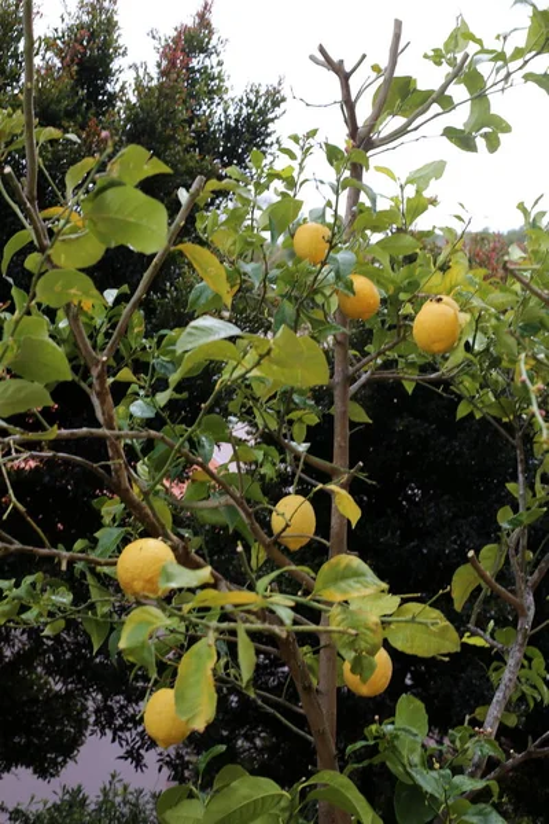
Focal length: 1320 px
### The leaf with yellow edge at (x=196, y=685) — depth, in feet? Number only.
4.8

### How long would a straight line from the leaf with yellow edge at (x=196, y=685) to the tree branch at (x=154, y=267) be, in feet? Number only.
1.7

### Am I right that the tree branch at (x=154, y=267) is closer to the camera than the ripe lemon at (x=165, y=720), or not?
Yes

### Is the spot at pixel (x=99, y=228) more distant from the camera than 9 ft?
No

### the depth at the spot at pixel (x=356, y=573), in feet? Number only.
5.5

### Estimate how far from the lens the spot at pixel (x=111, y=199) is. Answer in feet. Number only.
4.8

